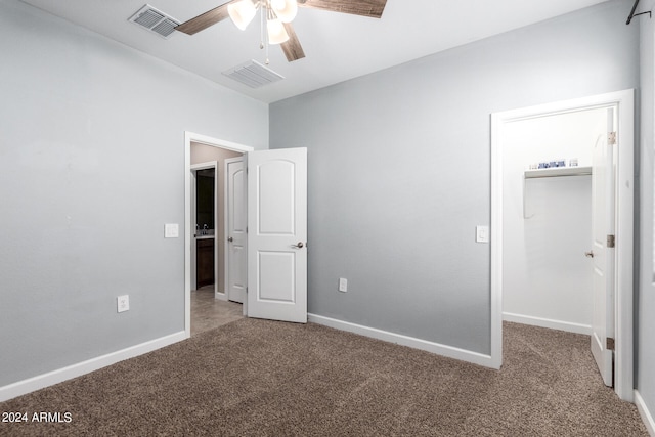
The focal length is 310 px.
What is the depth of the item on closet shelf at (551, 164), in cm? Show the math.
Endpoints: (537, 165), (566, 163)
Actual size ≈ 29.4 cm
Apparent size = √((566 − 537)² + (165 − 163)²) = 29 px
Distance from the camera = focal length × actual size ÷ apparent size = 310 × 29.4 ÷ 29 = 314.3 cm
